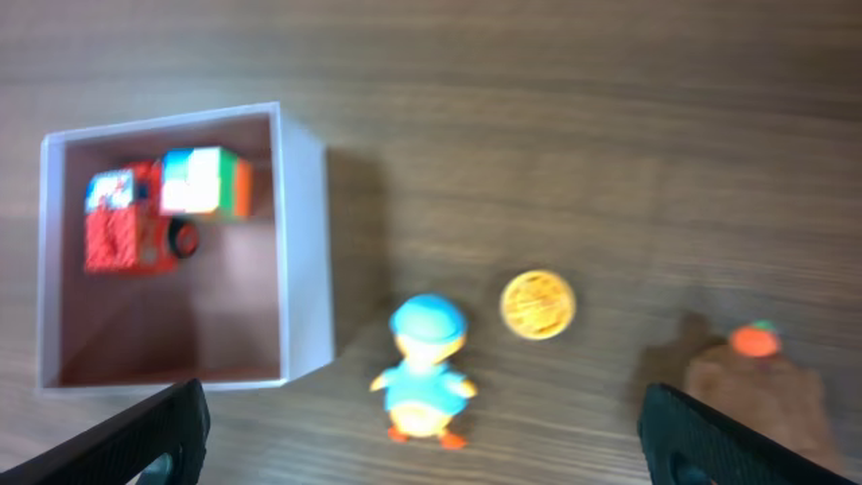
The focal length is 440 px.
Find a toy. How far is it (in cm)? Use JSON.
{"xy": [428, 391], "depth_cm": 31.8}
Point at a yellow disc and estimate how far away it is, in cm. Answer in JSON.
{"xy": [536, 301], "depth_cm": 32.9}
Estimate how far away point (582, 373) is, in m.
0.34
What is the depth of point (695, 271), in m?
0.34
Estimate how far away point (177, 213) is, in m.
0.36
